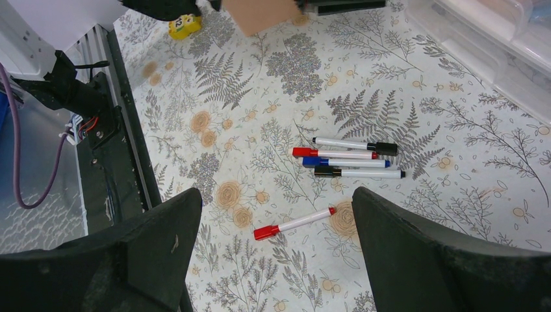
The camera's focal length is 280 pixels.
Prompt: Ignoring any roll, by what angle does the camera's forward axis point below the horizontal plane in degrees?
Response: 59

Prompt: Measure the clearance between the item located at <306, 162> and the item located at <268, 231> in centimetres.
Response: 5.0

